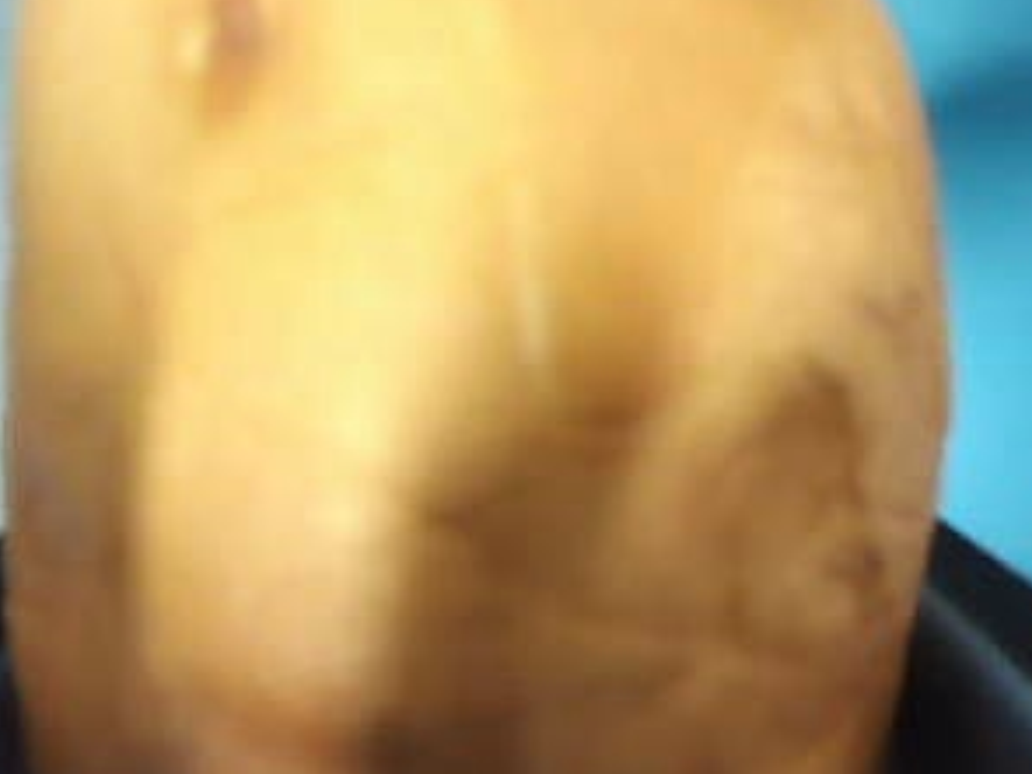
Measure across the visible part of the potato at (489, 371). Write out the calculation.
Actual size ~ 5.2 cm
Edge pixels: (8, 371), (946, 371)
Size in pixels = 946 - 8 = 938 px
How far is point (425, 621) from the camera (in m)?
0.070
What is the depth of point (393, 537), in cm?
6.9
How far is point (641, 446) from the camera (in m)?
0.073
